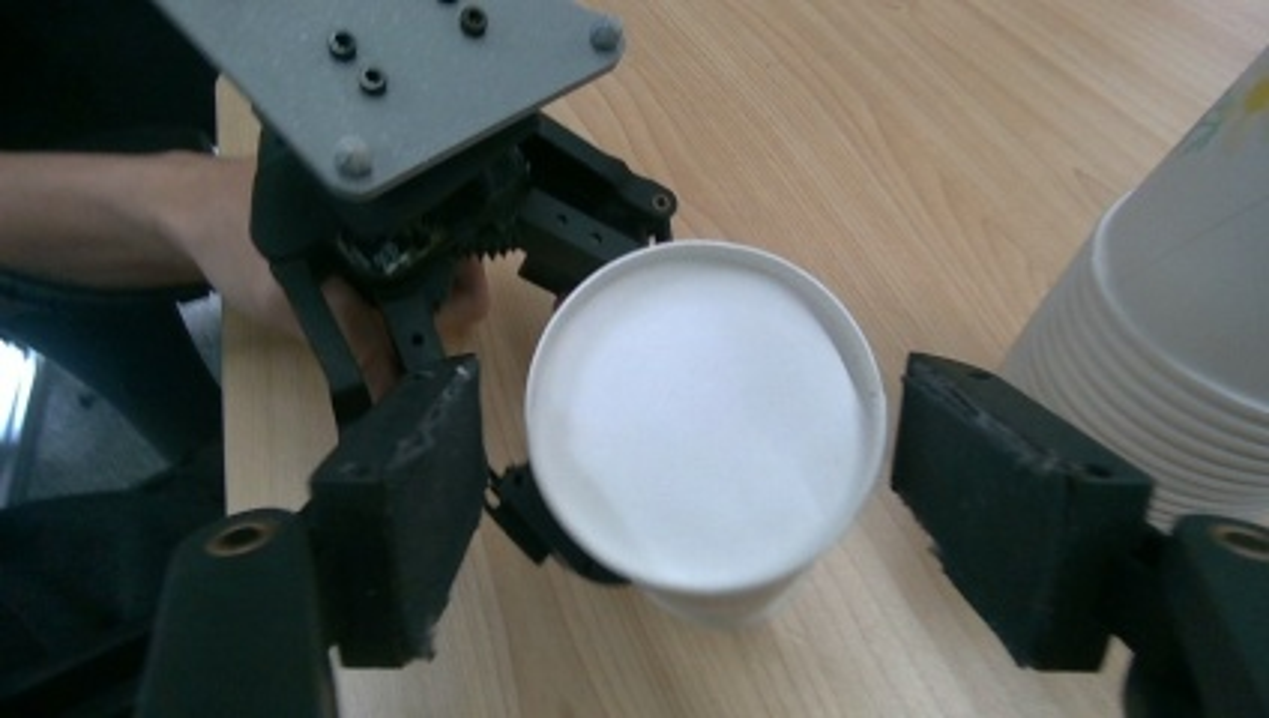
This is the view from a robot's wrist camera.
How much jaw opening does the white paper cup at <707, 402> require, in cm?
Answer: around 6.9 cm
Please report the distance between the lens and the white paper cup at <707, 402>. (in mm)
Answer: around 127 mm
